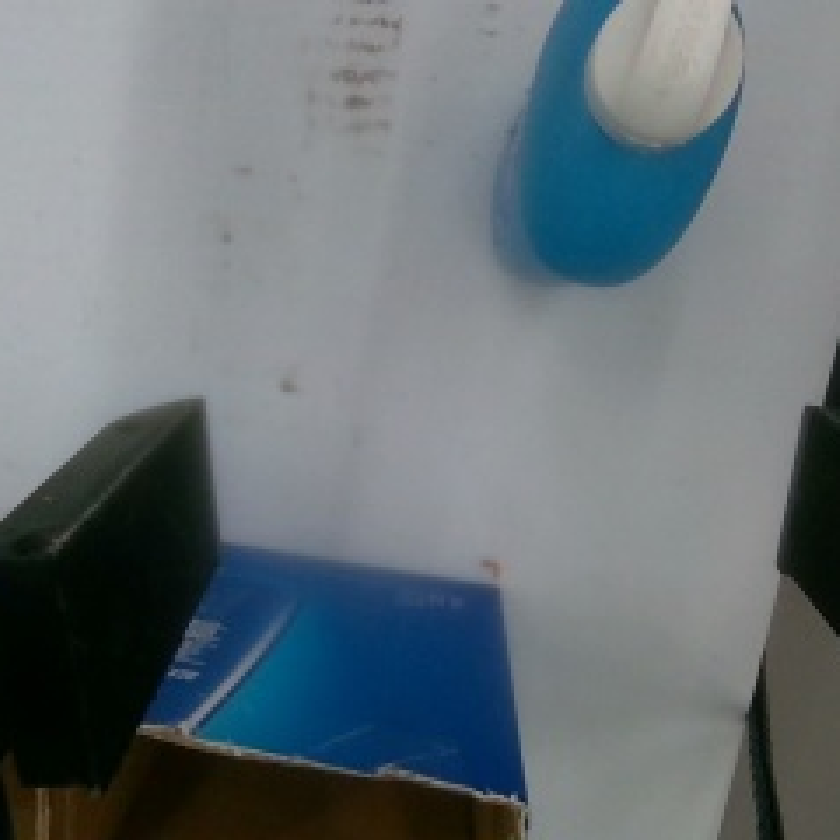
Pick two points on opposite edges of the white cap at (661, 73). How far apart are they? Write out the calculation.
Actual size ~ 3.1 cm
Opposite edges: (589, 73), (740, 73)
Size in the image = 740 - 589 = 151 px
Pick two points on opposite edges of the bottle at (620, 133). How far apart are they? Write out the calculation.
Actual size ~ 5.0 cm
Opposite edges: (528, 100), (715, 168)
Size in the image = sqrt((715 - 528)**2 + (168 - 100)**2) = 199 px
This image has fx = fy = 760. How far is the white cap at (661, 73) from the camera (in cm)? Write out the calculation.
Depth = focal length * actual size / size in the image = 760 * 3.1 / 151 = 15.6 cm
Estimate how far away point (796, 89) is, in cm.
33.8
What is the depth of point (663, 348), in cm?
36.2
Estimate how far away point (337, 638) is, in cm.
30.8
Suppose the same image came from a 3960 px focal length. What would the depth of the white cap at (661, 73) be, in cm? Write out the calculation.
Depth = focal length * actual size / size in the image = 3960 * 3.1 / 151 = 81.3 cm
